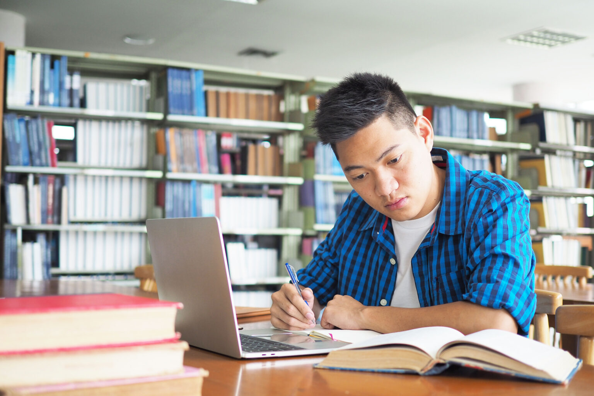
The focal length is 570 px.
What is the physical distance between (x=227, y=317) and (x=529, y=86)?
673 centimetres

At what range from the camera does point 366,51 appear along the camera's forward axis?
5531 mm

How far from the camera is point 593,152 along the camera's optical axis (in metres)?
5.48

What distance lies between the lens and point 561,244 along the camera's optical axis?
5.12 meters

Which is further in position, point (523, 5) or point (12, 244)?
point (523, 5)

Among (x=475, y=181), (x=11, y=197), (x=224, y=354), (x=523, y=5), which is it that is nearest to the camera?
(x=224, y=354)

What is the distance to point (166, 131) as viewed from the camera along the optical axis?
3744mm

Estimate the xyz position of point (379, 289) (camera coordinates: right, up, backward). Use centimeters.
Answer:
(20, -23, -141)

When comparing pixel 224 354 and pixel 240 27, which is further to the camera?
pixel 240 27

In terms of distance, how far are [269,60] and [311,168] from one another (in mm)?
2224

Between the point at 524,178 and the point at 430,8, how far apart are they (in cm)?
168

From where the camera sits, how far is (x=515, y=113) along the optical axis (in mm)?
5086

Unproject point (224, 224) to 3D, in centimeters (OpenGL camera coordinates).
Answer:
(-51, -19, -395)

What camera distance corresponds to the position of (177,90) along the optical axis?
3803mm

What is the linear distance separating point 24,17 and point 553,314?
15.2 feet

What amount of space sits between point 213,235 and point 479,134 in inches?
174

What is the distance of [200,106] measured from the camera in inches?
153

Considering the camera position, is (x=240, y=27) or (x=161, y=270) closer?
(x=161, y=270)

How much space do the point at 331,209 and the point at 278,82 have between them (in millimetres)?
1002

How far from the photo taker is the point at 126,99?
378 cm

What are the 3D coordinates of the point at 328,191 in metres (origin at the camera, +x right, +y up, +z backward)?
(0.23, 0.05, -4.19)

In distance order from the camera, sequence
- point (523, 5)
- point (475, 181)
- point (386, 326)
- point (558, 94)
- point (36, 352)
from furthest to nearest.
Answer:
point (558, 94), point (523, 5), point (475, 181), point (386, 326), point (36, 352)

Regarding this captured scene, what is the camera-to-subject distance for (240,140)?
4.09 meters
